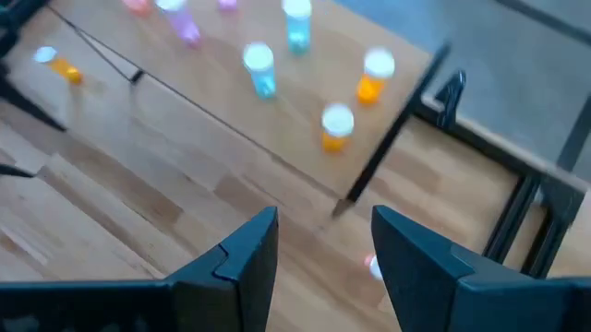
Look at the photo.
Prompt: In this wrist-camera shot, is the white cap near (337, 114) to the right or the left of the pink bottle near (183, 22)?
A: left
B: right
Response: B

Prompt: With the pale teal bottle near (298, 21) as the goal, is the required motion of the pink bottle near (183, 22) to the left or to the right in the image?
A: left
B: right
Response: B

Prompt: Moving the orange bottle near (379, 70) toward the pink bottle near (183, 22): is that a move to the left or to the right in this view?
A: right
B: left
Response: B

